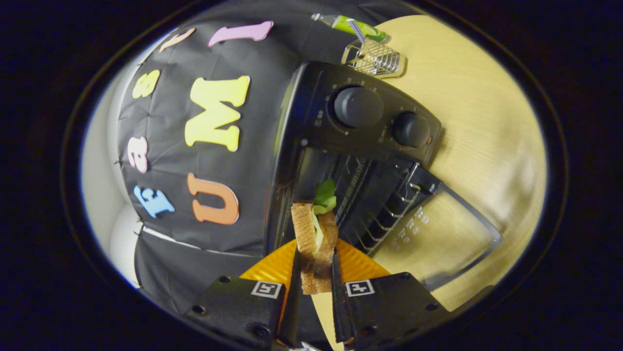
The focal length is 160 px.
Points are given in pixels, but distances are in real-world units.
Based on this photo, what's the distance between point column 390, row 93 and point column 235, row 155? 62 cm
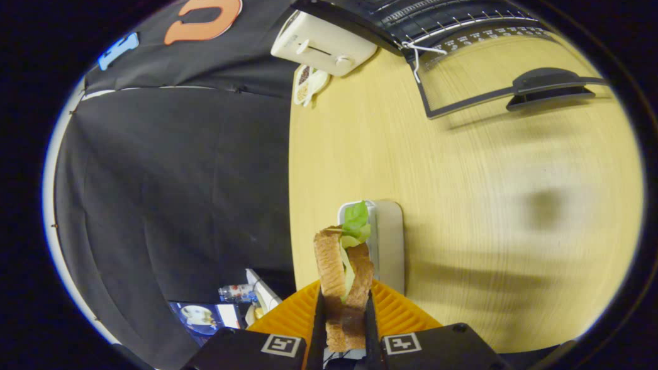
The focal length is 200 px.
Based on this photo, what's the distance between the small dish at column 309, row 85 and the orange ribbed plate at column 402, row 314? 52 cm
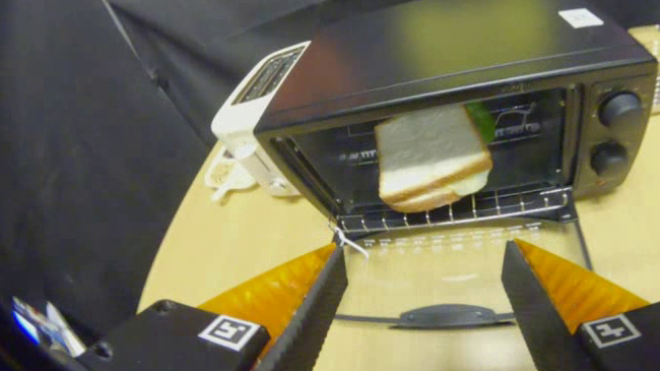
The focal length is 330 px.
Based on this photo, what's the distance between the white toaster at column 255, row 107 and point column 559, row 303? 38 cm
